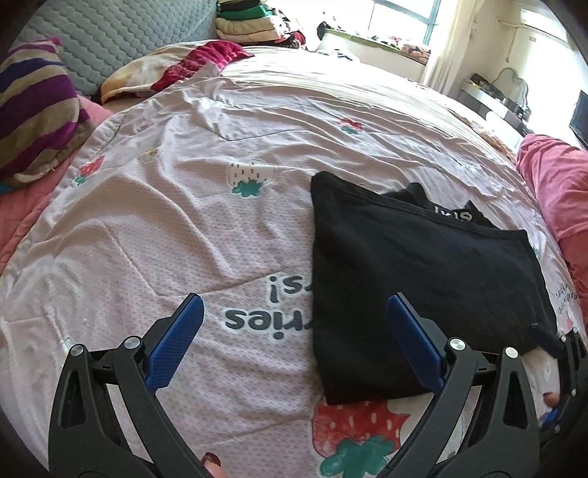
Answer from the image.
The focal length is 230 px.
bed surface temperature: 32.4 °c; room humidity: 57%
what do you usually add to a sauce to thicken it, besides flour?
cornstarch
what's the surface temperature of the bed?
32.4 °c
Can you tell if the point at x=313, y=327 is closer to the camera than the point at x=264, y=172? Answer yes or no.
yes
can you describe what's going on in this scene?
a black piece of clothing is laid out on a bed with a wrinkled pale pink cover printed with strawberries and lettering. two black gripper arms with blue pads reach in from the bottom of the view. there's a striped pillow on the left, a stack of folded fabric at the back, and bright windows beyond.
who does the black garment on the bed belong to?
i can't tell who owns it from the photo.
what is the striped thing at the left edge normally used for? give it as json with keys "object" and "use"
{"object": "striped pillow", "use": "resting your head or leaning on"}
